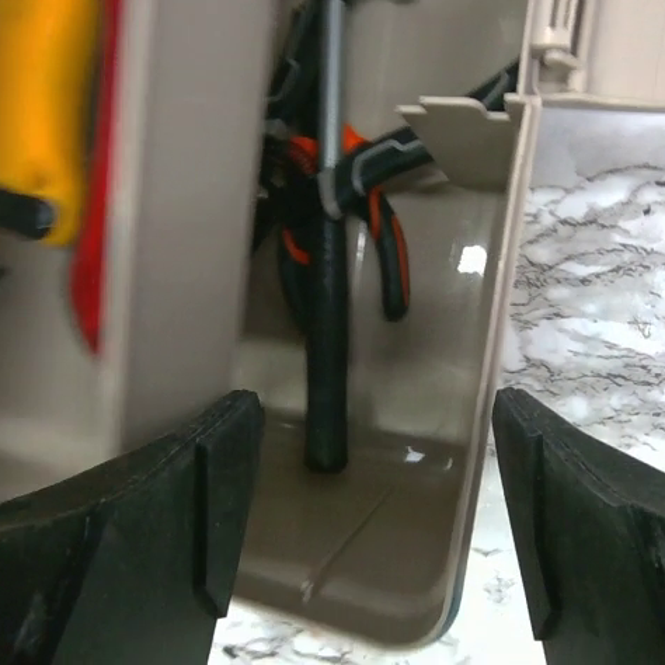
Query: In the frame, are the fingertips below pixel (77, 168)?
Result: Yes.
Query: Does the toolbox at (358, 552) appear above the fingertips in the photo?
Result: No.
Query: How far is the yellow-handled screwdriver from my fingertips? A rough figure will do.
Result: 11 cm.
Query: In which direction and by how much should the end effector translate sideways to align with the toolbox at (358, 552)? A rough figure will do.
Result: 1 cm to the left.
